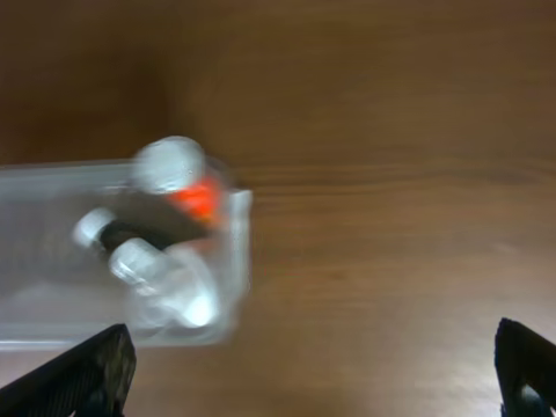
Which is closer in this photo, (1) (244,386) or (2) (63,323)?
(1) (244,386)

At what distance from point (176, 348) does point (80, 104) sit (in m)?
0.26

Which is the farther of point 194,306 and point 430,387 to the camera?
point 430,387

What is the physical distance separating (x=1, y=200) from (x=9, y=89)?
0.12 meters

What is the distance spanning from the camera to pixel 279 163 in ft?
1.18

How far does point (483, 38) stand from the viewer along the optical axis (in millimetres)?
332

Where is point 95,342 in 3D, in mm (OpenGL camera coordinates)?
(-39, -29, -83)

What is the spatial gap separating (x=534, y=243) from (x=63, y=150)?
1.526 ft

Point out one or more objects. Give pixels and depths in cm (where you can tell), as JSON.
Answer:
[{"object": "dark bottle", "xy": [118, 236], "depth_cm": 35.5}, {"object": "container", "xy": [2, 330], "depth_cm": 40.4}, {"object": "clear bottle", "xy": [170, 289]}, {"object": "orange bottle", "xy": [198, 199], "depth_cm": 26.4}]

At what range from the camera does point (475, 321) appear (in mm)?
332

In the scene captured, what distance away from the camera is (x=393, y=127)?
1.128ft

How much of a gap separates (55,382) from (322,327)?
0.31 metres

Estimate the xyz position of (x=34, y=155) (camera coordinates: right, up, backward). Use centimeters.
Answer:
(-25.1, 5.4, -40.0)

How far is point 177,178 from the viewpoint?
0.787ft

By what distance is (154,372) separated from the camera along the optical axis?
0.38m

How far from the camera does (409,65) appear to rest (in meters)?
0.34

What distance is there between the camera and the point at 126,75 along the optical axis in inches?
15.16

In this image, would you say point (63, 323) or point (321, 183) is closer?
point (321, 183)
